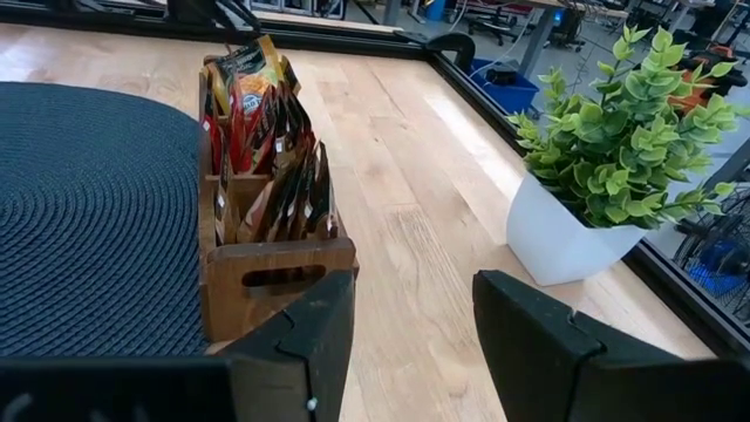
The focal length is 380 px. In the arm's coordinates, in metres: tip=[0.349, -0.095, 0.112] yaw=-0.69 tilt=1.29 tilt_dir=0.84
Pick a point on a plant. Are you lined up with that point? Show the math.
Plant: at (621, 145)
Where the gripper would land if lowered vertically: below the image
Error right in the image: about 0.127 m
Error up in the image: about 0.114 m
Image right, in the arm's axes = (cos(yaw), sin(yaw)) = (cos(-0.69), sin(-0.69)) = (0.771, -0.637)
Image up, in the arm's axes = (-sin(yaw), cos(yaw)) = (0.637, 0.771)
Move = error right * image right + error up * image up = 0.127 * (0.771, -0.637) + 0.114 * (0.637, 0.771) = (0.171, 0.007) m
New position = tip + move = (0.349, -0.095) + (0.171, 0.007) = (0.520, -0.088) m
Distance to move = sqrt(0.171^2 + 0.007^2) = 0.171 m
Lined up (within 0.02 m)? 0.171 >= 0.02, so no
